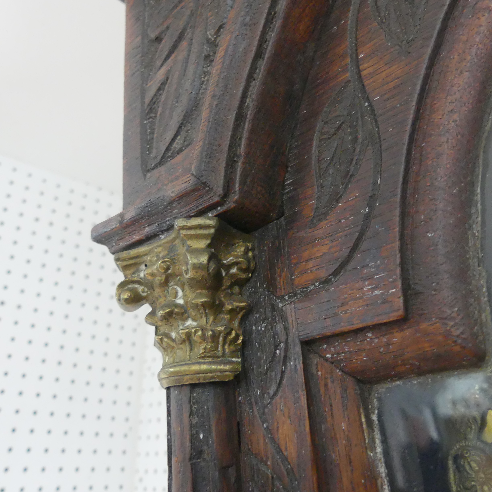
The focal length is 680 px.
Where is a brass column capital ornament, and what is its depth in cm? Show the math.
Position in the image: (191, 297)
Opposite edges: (185, 219), (199, 381)
Span in the image = sqrt((199 - 185)**2 + (381 - 219)**2) = 163 px
Physical span ~ 5.0 cm
Depth = focal length * physical span / span in the image = 680 * 5.0 / 163 = 20.9 cm
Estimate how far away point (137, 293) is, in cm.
21.8
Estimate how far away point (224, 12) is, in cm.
22.5
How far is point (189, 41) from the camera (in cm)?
23.7
